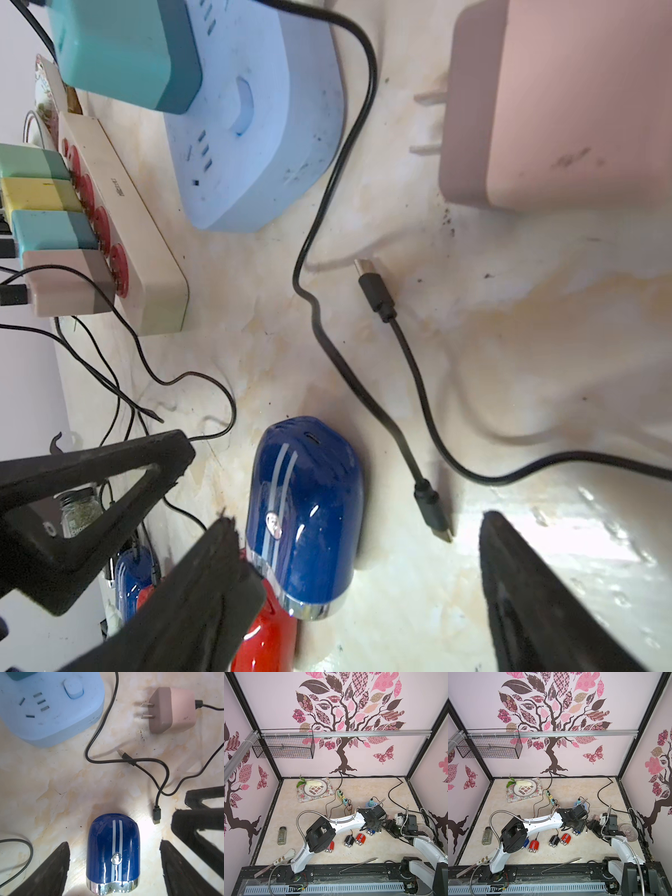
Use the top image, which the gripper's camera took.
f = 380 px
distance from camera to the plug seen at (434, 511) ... 13.3 cm.
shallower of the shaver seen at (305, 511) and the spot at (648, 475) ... The spot at (648, 475).
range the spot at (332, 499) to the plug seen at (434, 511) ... 3.9 cm.
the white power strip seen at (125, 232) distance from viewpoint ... 28.4 cm.
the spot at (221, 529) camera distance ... 9.2 cm.
